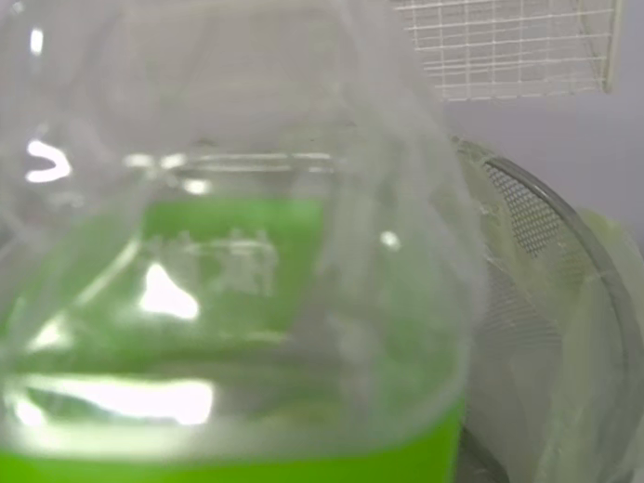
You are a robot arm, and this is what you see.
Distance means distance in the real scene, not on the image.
From point (584, 115) to point (623, 189) it is 9.1 centimeters.
Between point (629, 184) and point (512, 241), the greater distance from the camera belongs to point (629, 184).
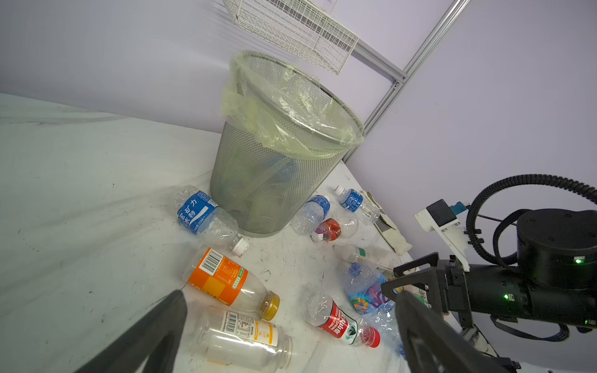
From point (503, 265) to point (293, 94) it is 45.1 centimeters.
Between point (293, 94) and point (407, 123), the greater distance from the camera belongs to point (407, 123).
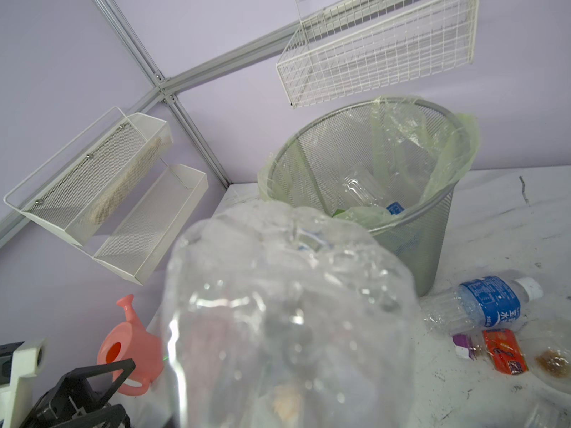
From point (146, 46) to point (232, 167) it is 43.3 centimeters.
Between point (327, 29) and point (232, 167), the greater distance from the camera belongs to point (232, 167).
